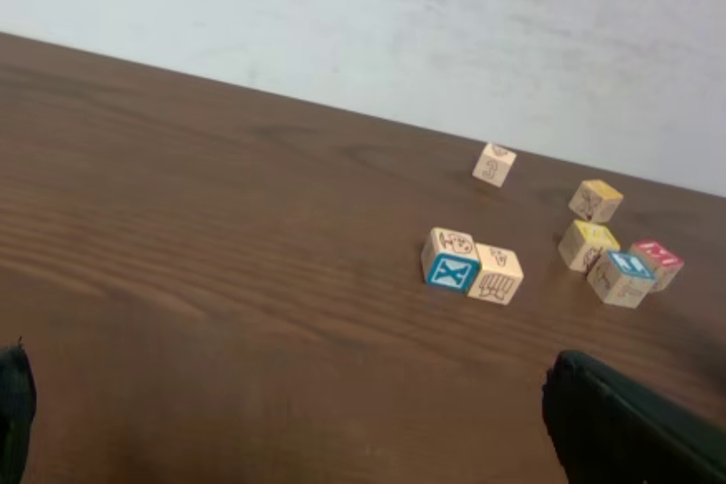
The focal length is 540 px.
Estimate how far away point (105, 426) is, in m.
0.250
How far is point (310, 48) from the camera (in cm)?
58.2
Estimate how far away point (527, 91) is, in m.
0.590
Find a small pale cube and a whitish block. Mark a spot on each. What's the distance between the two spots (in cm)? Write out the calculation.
Small pale cube: at (597, 199), depth ≈ 50.4 cm
Whitish block: at (648, 251), depth ≈ 43.3 cm
Gap across the image ≈ 4.0 cm
Depth gap = 50.4 − 43.3 = 7.1 cm
Total distance = √(gap across the image² + depth gap²) = √(4.0² + 7.1²) = 8.1 cm
